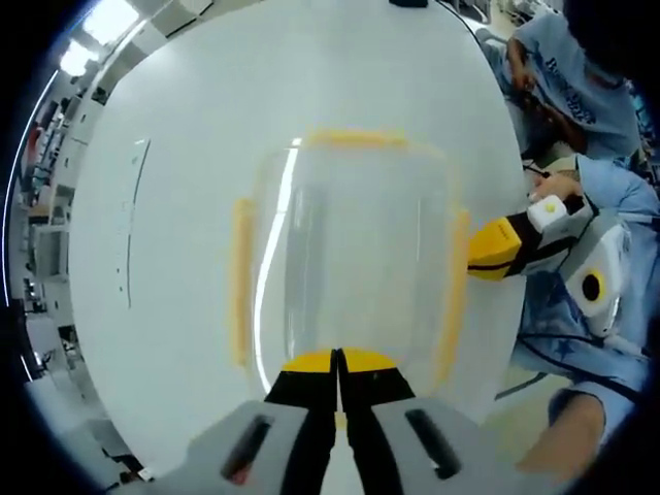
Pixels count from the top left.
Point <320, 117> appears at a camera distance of 21 cm.
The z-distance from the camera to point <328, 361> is 9 cm.
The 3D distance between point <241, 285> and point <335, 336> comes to 11 cm.
